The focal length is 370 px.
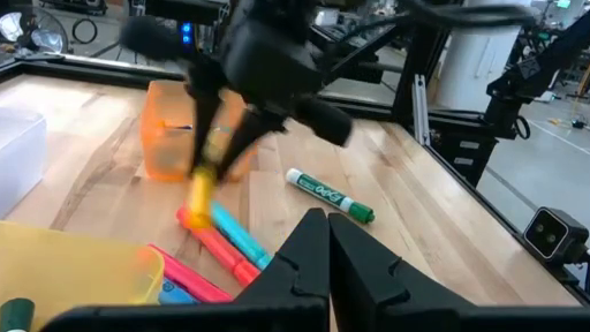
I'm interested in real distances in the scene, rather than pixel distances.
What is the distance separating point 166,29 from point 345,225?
8.97 inches

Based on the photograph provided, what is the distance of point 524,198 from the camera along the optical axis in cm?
227.5

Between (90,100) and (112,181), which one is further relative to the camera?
(90,100)

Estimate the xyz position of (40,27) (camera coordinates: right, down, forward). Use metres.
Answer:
(-1.888, -1.032, 2.744)

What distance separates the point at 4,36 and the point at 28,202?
10.765 ft

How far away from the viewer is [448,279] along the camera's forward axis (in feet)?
1.165

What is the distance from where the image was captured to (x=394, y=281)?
0.215ft

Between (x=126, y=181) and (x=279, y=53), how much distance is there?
0.269 meters

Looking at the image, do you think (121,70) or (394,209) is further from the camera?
(121,70)

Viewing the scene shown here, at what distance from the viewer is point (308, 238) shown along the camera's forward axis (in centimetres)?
8.5

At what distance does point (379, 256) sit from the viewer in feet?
0.248

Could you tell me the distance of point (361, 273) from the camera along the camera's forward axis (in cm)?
7.0

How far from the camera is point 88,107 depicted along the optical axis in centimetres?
57.4

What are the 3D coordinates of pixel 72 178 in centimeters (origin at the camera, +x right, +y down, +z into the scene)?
(-24.0, 1.3, 40.0)

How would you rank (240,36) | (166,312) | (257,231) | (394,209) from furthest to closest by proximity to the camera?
(394,209) > (257,231) > (240,36) > (166,312)

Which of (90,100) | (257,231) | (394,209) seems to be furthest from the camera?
(90,100)

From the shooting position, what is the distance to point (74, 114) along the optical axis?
54.4 cm

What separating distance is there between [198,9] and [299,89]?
0.819 m

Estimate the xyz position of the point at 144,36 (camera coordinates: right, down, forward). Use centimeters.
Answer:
(-10.2, -8.8, 25.1)

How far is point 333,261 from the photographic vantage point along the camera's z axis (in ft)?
0.279

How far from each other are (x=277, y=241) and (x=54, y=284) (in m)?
0.187

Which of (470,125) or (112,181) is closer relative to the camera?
(112,181)

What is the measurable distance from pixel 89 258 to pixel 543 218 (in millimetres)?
450
